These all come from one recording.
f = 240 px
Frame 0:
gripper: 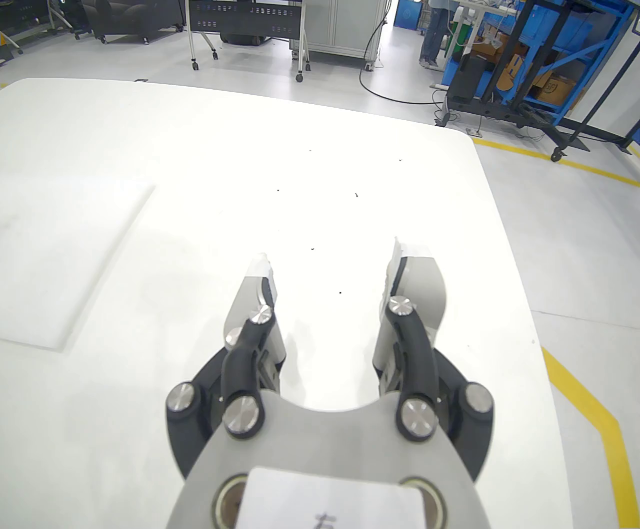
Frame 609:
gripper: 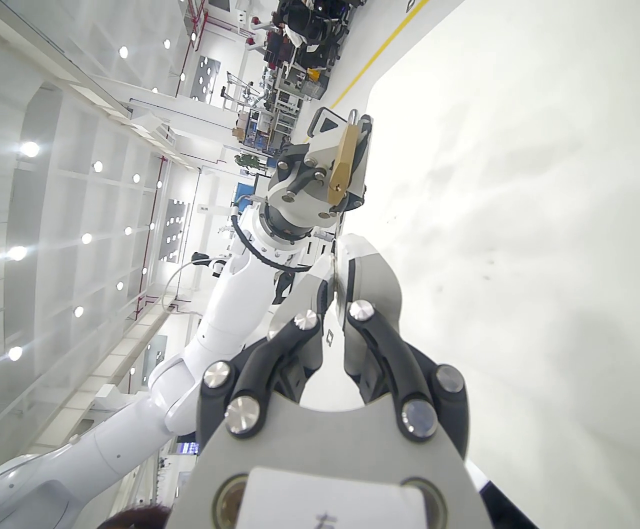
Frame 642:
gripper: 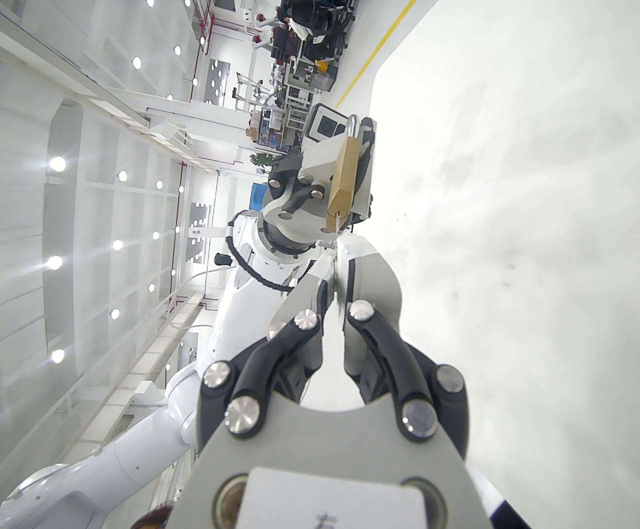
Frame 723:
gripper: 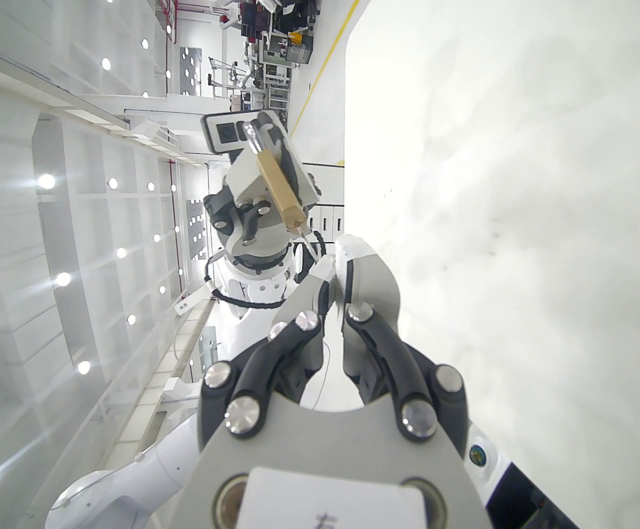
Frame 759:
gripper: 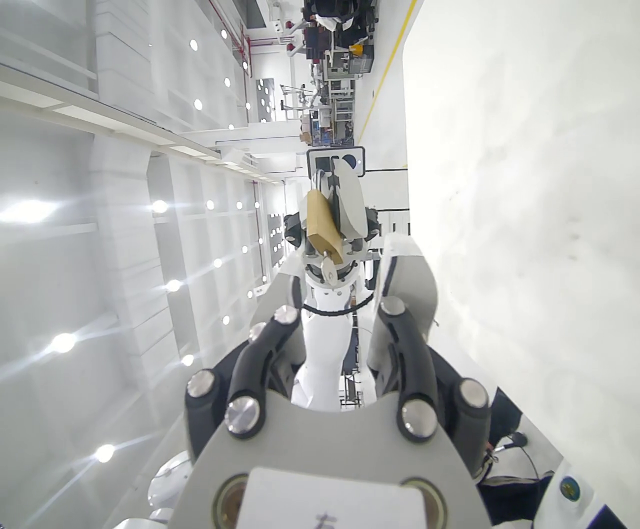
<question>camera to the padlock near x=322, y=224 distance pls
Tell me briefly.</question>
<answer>Looks like 0.147 metres.</answer>
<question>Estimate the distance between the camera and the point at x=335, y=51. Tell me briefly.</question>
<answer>The depth is 3.892 metres.</answer>
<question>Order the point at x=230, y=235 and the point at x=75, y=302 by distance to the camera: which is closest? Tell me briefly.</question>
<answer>The point at x=75, y=302 is the nearer one.</answer>
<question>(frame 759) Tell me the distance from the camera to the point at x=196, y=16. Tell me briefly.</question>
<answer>4.097 metres.</answer>
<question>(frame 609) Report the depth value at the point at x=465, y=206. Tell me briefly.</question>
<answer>The point at x=465, y=206 sits about 0.290 metres away.</answer>
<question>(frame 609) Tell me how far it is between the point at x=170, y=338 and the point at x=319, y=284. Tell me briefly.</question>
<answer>It's about 6.860 metres.</answer>
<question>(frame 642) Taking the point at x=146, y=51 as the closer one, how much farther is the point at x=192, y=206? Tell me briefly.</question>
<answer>The point at x=192, y=206 is 2.284 metres farther back.</answer>
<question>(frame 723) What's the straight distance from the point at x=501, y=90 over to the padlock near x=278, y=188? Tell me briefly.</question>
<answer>I get 0.224 metres.</answer>
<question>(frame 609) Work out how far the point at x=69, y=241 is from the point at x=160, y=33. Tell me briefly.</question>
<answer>They're about 4.220 metres apart.</answer>
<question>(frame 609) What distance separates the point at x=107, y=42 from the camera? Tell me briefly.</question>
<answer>Estimated at 3.069 metres.</answer>
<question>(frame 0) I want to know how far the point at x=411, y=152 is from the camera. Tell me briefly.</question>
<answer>It's about 0.378 metres away.</answer>
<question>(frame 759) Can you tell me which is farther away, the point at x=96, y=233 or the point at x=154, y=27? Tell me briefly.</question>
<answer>I think the point at x=154, y=27.</answer>
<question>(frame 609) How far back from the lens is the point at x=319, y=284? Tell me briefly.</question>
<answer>Looks like 0.104 metres.</answer>
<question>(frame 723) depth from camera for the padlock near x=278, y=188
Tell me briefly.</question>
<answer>0.108 metres, roughly.</answer>
